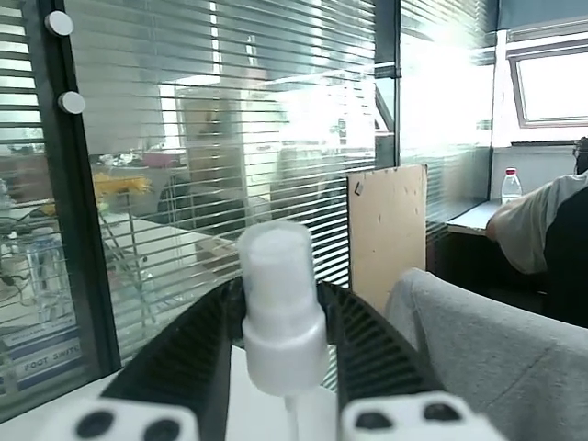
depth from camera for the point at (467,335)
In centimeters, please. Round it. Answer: 46 cm
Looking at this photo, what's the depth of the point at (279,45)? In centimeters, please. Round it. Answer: 89 cm
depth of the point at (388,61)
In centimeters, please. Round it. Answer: 122 cm
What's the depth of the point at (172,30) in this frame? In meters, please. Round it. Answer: 0.68 m
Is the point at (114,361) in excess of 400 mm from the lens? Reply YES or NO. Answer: YES
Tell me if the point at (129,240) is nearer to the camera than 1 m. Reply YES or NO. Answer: YES
